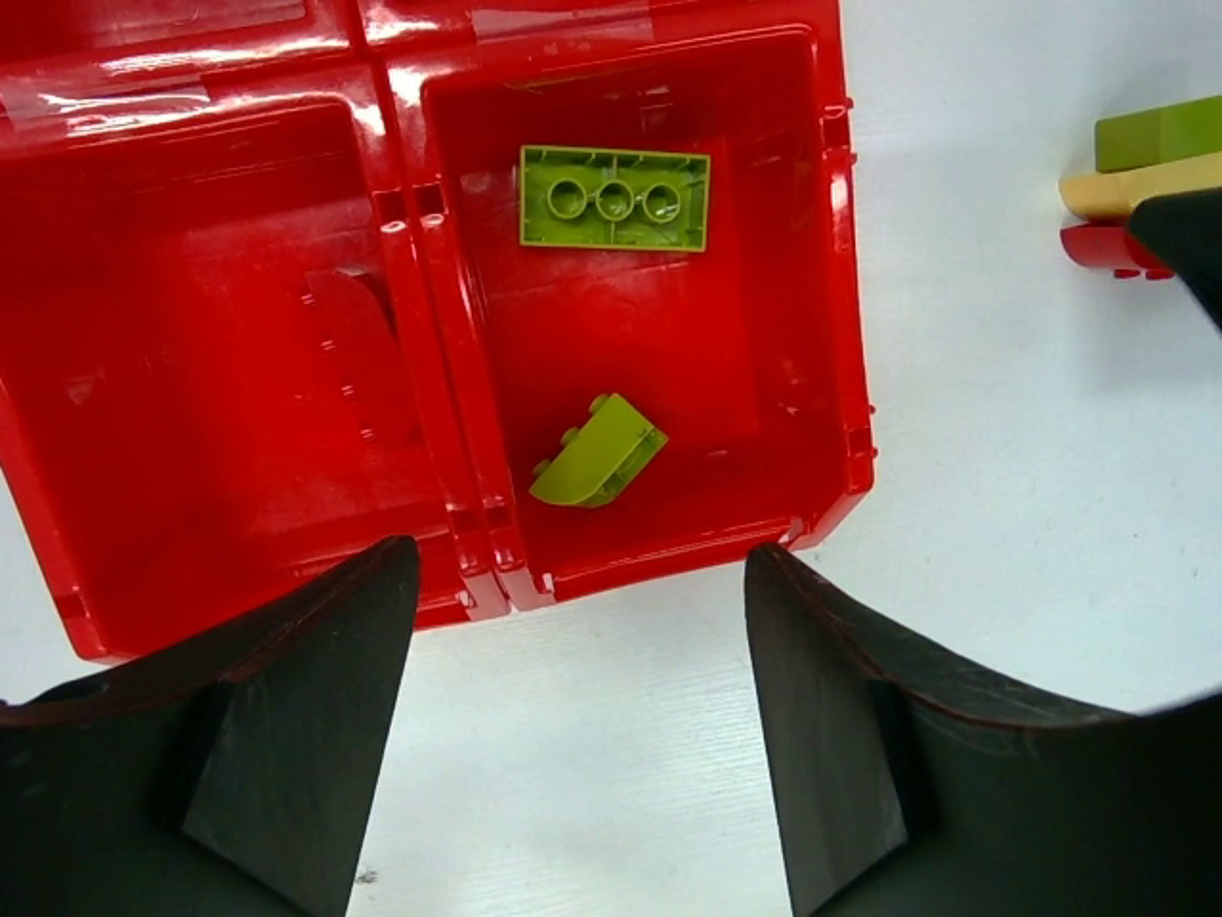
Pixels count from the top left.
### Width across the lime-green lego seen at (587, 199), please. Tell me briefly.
Close to 3.1 cm.

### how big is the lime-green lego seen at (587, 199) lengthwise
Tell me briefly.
My estimate is 6.3 cm.

